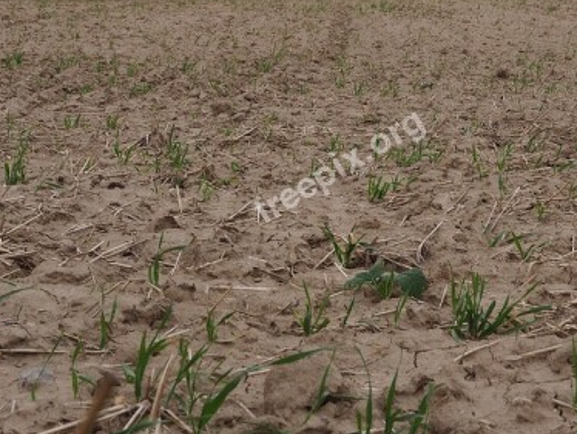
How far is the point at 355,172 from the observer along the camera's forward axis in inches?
227

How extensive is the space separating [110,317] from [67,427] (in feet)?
2.70

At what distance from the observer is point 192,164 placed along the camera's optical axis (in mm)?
5847

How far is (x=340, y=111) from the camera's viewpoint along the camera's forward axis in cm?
769

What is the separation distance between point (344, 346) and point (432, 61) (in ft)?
24.7

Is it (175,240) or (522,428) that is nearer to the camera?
(522,428)

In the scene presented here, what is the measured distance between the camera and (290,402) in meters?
2.84

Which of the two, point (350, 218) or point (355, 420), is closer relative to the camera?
point (355, 420)

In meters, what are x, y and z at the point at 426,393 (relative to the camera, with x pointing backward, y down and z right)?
(-2.87, 0.61, 0.48)

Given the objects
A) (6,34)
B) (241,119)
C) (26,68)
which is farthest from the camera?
(6,34)

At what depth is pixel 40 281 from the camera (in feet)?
12.7

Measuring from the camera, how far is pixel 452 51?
10806 mm

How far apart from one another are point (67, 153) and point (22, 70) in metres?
3.67

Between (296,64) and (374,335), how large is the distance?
23.1 feet

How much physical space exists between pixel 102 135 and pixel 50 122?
2.24 feet

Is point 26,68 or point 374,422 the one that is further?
point 26,68

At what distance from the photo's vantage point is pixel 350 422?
276cm

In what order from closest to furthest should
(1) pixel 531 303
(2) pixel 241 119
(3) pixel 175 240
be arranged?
(1) pixel 531 303, (3) pixel 175 240, (2) pixel 241 119

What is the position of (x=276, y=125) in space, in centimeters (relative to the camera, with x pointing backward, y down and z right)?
(-715, -78, -9)

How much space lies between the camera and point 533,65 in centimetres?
972

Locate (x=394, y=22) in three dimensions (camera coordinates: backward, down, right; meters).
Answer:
(-14.21, -3.34, 1.83)

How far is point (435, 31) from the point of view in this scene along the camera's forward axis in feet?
42.0

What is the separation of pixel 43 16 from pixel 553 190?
11025 mm
